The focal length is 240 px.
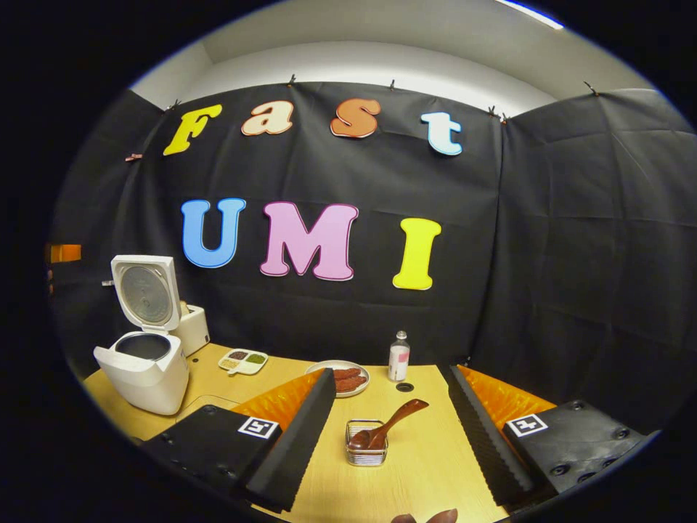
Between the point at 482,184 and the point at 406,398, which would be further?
the point at 482,184

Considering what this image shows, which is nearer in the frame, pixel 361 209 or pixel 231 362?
pixel 231 362

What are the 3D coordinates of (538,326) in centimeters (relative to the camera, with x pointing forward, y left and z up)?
(58.4, -64.9, -26.3)

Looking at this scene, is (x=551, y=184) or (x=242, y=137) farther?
(x=242, y=137)

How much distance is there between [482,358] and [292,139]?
1.330 meters

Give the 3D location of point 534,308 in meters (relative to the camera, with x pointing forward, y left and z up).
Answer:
(0.620, -0.654, -0.192)

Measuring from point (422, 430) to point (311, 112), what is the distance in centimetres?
131.3

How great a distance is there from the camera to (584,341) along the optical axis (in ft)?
1.271

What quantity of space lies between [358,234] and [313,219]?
18.1 centimetres

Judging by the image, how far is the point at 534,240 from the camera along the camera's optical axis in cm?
67.0

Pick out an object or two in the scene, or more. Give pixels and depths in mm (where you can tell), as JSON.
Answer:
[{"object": "wooden table", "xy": [405, 479]}, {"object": "wire chopstick holder", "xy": [366, 455]}, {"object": "small bottle", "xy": [398, 357], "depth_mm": 614}, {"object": "white rice cooker", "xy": [141, 370]}, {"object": "white toaster", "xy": [191, 328]}]

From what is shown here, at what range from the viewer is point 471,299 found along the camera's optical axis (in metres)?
0.871

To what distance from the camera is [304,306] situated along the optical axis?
866 millimetres

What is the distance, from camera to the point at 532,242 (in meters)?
0.676

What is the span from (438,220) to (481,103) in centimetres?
92.0

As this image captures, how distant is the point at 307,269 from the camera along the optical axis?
863 millimetres

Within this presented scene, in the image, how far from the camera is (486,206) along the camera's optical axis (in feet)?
2.818

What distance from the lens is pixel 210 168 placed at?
2.767 ft
